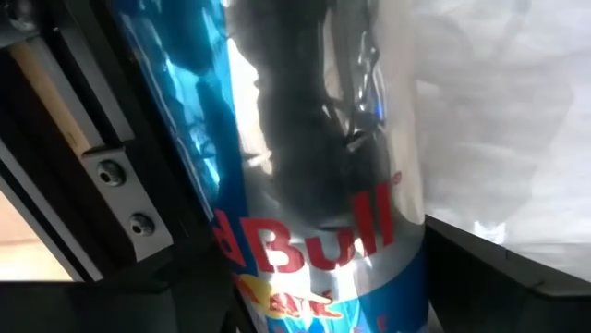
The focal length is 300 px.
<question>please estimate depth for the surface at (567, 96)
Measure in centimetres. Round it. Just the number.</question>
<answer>8</answer>
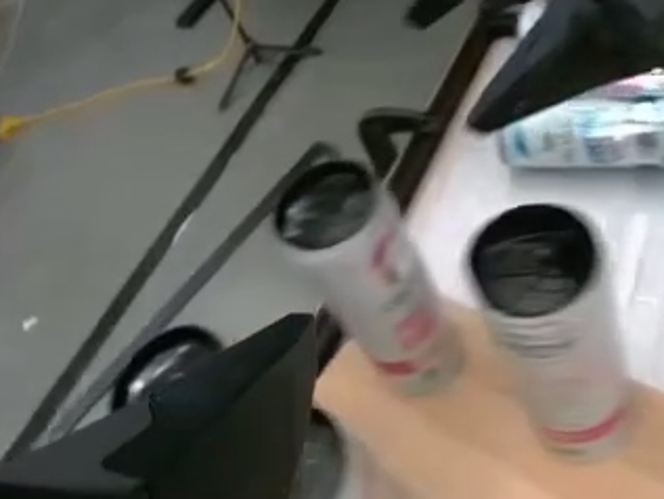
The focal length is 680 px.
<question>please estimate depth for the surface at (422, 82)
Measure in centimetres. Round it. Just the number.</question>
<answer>200</answer>
